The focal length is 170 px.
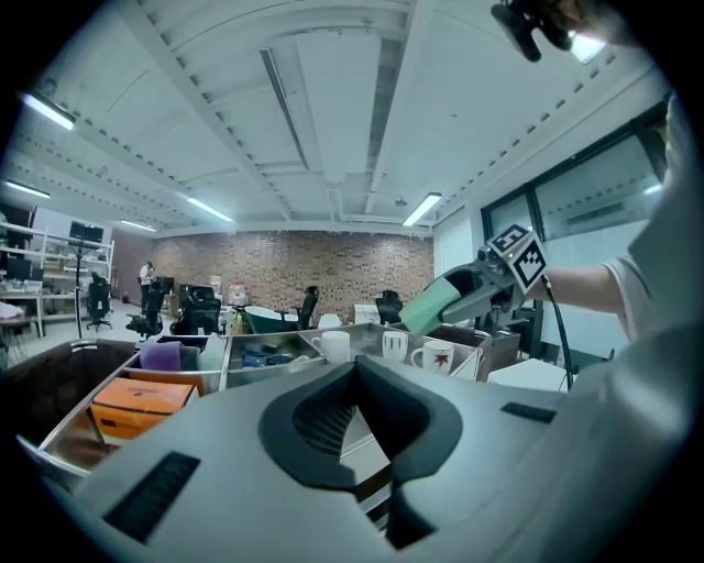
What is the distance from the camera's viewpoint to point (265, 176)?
211.3cm

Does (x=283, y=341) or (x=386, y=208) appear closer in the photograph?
(x=283, y=341)

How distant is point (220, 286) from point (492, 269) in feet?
14.169

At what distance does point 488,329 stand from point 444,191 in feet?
7.549

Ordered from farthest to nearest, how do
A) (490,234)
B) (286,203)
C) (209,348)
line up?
(286,203)
(490,234)
(209,348)

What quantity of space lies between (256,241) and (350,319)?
2.655 meters

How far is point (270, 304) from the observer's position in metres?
3.256

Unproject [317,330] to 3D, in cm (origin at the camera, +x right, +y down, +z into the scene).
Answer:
(-12.7, 17.7, 55.8)

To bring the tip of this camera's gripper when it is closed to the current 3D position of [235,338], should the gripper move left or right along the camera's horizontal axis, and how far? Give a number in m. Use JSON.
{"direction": "left", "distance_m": 0.357}

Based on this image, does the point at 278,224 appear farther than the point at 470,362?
Yes

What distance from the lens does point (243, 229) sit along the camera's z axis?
10.507 feet

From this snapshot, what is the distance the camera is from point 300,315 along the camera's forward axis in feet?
7.852

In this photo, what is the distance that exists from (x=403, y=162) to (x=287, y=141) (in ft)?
4.772

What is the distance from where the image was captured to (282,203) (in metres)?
2.867

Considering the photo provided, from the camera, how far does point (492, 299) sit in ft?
0.667

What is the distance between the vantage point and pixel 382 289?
3496 mm

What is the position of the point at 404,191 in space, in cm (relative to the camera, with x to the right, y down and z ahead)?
(87.2, -152.1, 260.3)

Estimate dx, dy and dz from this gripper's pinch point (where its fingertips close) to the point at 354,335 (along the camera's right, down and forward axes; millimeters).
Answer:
(-3, 179, 554)

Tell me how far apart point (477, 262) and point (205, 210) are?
4.434 meters

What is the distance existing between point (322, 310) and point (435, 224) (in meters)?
3.116

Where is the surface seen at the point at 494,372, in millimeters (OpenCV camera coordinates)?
(1159, 764, 1017)

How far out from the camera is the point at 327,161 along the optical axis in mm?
1526

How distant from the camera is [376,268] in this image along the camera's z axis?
3.509m

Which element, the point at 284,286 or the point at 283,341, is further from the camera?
the point at 284,286

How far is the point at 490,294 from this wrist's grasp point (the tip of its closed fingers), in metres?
0.205

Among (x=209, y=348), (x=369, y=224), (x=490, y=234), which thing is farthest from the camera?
(x=369, y=224)

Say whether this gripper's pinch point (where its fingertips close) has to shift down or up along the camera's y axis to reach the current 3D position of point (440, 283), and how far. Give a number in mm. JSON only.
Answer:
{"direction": "up", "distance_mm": 48}
